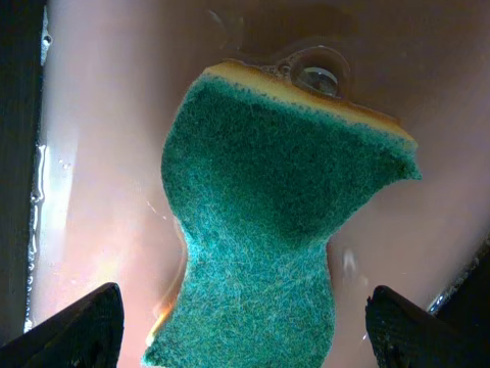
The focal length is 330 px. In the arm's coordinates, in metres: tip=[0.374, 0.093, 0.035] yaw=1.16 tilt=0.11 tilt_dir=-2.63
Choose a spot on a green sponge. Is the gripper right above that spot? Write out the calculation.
Green sponge: pixel (273, 214)
Where the gripper would land: (246, 270)
Offset right in the picture ≈ 0.008 m
Offset up in the picture ≈ 0.022 m
Picture right, in the arm's axes = (cos(yaw), sin(yaw)) = (cos(1.16), sin(1.16)) = (0.399, 0.917)
Picture up, in the arm's axes = (-sin(yaw), cos(yaw)) = (-0.917, 0.399)
Move = offset right * picture right + offset up * picture up = 0.008 * (0.399, 0.917) + 0.022 * (-0.917, 0.399) = (-0.017, 0.016) m
Goal = tip + move = (0.374, 0.093) + (-0.017, 0.016) = (0.357, 0.109) m
Length of the move = sqrt((-0.017)^2 + 0.016^2) = 0.023 m
Lined up (within 0.02 m)? 0.023 >= 0.02, so no
